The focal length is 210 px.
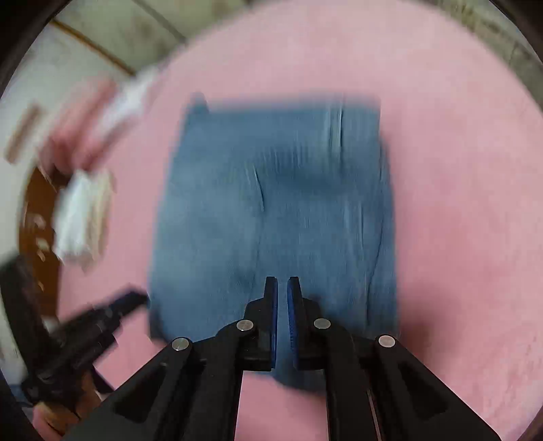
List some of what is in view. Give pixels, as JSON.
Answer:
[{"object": "jeans", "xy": [272, 204]}]

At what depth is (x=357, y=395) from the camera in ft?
0.139
